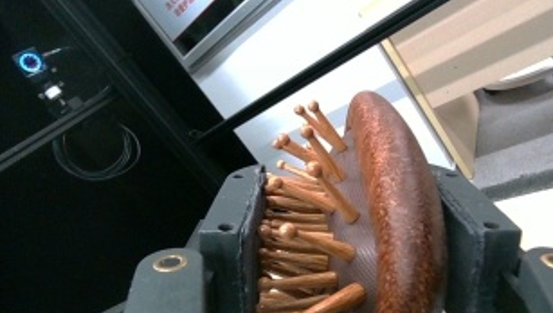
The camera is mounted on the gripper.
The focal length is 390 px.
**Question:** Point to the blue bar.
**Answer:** I can't spot any blue bar.

**Question:** Say the depth of point (8, 108).
**Answer:** 127cm

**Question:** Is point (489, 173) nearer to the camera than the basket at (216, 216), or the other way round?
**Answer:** I can't tell, because I don't see any basket.

**Question:** Give a pixel on a brush, and its distance along the optical axis in cm.
**Answer:** (352, 254), 8cm

